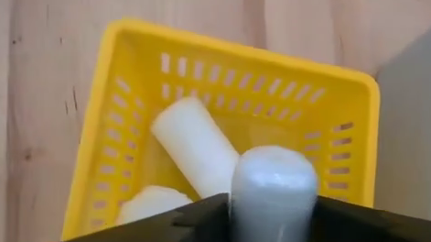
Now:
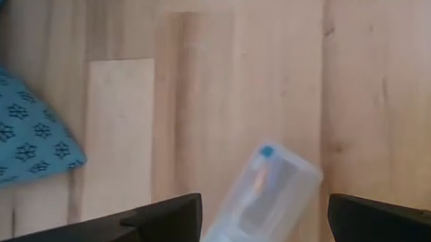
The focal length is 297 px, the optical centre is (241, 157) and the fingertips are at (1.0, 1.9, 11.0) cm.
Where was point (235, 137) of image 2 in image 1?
out of view
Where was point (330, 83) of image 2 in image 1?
[18, 92]
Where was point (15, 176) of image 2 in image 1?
out of view
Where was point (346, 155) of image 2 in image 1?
[35, 162]
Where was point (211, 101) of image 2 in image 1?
out of view
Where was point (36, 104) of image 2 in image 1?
out of view
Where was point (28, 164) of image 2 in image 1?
out of view
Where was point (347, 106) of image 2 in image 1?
[36, 114]
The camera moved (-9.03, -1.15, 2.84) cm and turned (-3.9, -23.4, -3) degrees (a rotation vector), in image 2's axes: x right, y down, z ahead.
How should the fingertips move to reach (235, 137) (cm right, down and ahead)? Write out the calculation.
Same point in image 1: out of view, so can't triangulate
Depth ≈ 16.1 cm
Right of the camera = (x - centre x) × depth / focal length = (235 - 241) × 16.1 / 297 = -0.3 cm
Down from the camera = (y - centre y) × depth / focal length = (137 - 157) × 16.1 / 297 = -1.1 cm
Offset = (right, down, depth) - fingertips = (-0.3, -1.1, 16.1) - (1.0, 1.9, 11.0) = (-1.3, -3.0, 5.1) cm
If I closed now, would that point be between the fingertips? no
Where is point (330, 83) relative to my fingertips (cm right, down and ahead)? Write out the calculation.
Same point in image 1: (18, 92)
Lens distortion: small
With the camera's turn undone = (18, 92) rotated by (3.9, 23.4, 3) degrees = (171, 77)
Shift in x = 171 - 330 = -159 px
Pixels from centre = 171 - 241 = -70 px
Depth = (focal length × move right - pixels from centre × move ahead) / shift = (297 × (-9.03) - (-70) × 2.84) / (-159) = (-2681.91 - (-198.8)) / (-159) = -2483.11 / (-159) = 15.6 cm
Right of the camera = (x - centre x) × depth / focal length = (330 - 241) × 15.6 / 297 = 4.7 cm
Down from the camera = (y - centre y) × depth / focal length = (83 - 157) × 15.6 / 297 = -3.9 cm
Offset = (right, down, depth) - fingertips = (4.7, -3.9, 15.6) - (1.0, 1.9, 11.0) = (3.7, -5.8, 4.6) cm
If I closed now, would that point be between the fingertips? no
